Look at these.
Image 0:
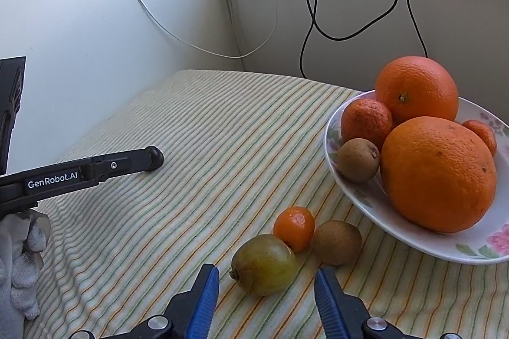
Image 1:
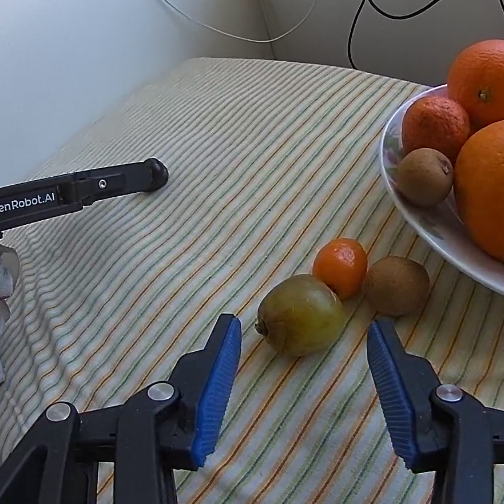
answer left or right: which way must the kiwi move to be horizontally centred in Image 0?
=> left
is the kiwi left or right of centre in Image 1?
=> right
